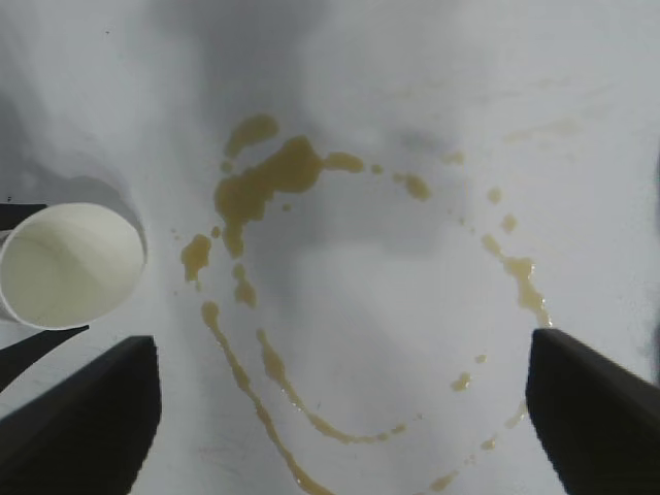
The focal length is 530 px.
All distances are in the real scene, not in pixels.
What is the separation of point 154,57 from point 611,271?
0.263 meters

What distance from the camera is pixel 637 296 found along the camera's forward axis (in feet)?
0.775

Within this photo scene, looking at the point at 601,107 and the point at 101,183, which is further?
the point at 101,183

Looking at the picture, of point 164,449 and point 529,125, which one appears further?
point 164,449

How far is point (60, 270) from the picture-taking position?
1.091 ft

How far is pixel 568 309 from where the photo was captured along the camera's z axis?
24.6cm

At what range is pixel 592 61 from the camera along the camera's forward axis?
0.767 ft

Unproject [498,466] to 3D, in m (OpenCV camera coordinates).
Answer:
(0.081, 0.113, 0.262)

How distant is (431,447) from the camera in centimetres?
27.2

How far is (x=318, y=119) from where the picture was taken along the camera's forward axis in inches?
10.79

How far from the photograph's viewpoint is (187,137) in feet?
0.985

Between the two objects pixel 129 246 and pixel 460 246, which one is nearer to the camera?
pixel 460 246

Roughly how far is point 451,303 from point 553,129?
0.094m

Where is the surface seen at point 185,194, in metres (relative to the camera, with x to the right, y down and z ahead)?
(-0.085, -0.024, 0.304)

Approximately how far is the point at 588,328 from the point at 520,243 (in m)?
0.048

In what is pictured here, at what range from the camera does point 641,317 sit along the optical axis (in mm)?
236

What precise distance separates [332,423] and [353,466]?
2.5cm

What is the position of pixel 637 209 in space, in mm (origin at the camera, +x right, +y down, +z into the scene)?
(133, -11, 233)

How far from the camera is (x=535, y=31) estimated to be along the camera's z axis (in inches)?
9.43

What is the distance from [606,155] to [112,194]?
268mm

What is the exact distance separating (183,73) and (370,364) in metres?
0.191
